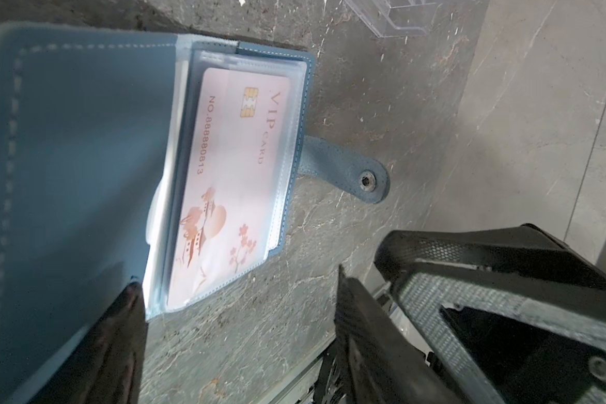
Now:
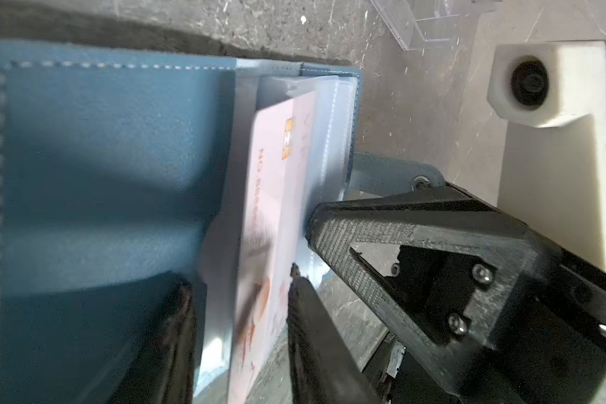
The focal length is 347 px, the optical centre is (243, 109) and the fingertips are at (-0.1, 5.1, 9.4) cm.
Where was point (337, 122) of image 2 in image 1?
[280, 103]
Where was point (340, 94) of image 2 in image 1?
[287, 78]
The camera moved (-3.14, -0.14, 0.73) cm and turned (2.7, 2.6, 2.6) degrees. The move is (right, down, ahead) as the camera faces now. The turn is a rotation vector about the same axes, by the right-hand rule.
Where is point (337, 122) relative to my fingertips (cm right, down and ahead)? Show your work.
Match in image 1: (280, 103)
Lens distortion: small
Corrected for the turn = (280, 103) rotated by (-2.7, -2.6, -2.6) degrees = (264, 118)
Disparity in x = 264 - 337 = -73 px
Pixels from centre = 264 - 243 = 21 px
Depth = (focal length * move right - pixels from centre * move ahead) / disparity = (347 * (-3.14) - 21 * 0.73) / (-73) = (-1089.58 - 15.33) / (-73) = -1104.91 / (-73) = 15.1 cm
Right of the camera = (x - centre x) * depth / focal length = (337 - 243) * 15.1 / 347 = 4.1 cm
Down from the camera = (y - centre y) * depth / focal length = (122 - 109) * 15.1 / 347 = 0.6 cm
From the fingertips = (right, down, depth) - fingertips = (4.1, 0.6, 15.1) - (-0.1, 5.1, 9.4) = (4.2, -4.5, 5.7) cm
Between the fingers? no
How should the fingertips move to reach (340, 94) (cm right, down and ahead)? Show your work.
Match in image 1: (287, 78)
Lens distortion: small
Corrected for the turn = (287, 78) rotated by (-2.7, -2.6, -2.6) degrees = (270, 93)
Disparity in x = 270 - 340 = -70 px
Pixels from centre = 270 - 243 = 27 px
Depth = (focal length * move right - pixels from centre * move ahead) / disparity = (347 * (-3.14) - 27 * 0.73) / (-70) = (-1089.58 - 19.71) / (-70) = -1109.29 / (-70) = 15.8 cm
Right of the camera = (x - centre x) * depth / focal length = (340 - 243) * 15.8 / 347 = 4.4 cm
Down from the camera = (y - centre y) * depth / focal length = (94 - 109) * 15.8 / 347 = -0.7 cm
From the fingertips = (right, down, depth) - fingertips = (4.4, -0.7, 15.8) - (-0.1, 5.1, 9.4) = (4.5, -5.8, 6.4) cm
Between the fingers? no
